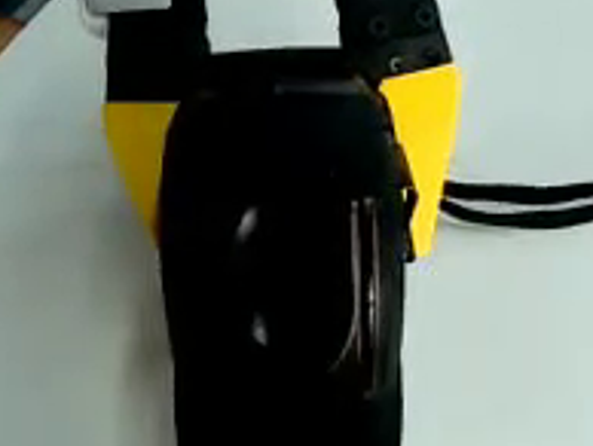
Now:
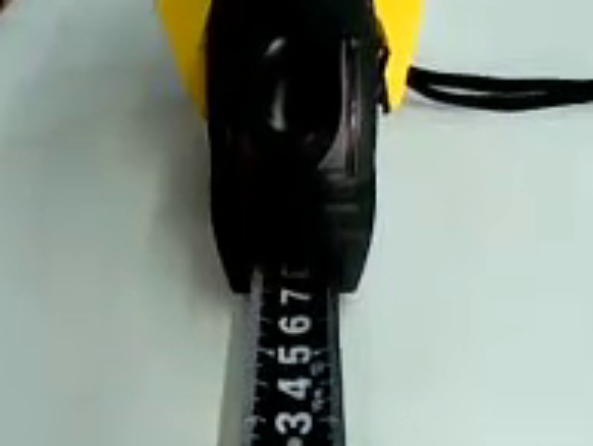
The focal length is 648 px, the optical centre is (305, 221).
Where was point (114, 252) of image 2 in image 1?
[76, 437]
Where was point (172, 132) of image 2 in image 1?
[144, 268]
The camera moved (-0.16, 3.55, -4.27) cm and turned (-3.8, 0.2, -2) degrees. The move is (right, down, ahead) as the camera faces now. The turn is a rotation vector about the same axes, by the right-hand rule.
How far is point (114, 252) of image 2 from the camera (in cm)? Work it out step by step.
In image 1: (76, 437)
Lens distortion: too large to triangulate
Depth ≈ 20.7 cm
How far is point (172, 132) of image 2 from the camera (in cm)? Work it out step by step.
In image 1: (144, 268)
Lens distortion: small
With the camera's turn undone = (144, 268) rotated by (3.8, -0.2, 2) degrees = (141, 219)
Disparity in y = 219 − 132 = 87 px
Pixels from centre = 219 − 221 = -2 px
Depth = (focal length × move down − pixels from centre × move ahead) ÷ disparity = (648 × 3.55 − (-2) × (-4.27)) ÷ 87 = (2300.4 − 8.54) ÷ 87 = 2291.86 ÷ 87 = 26.3 cm
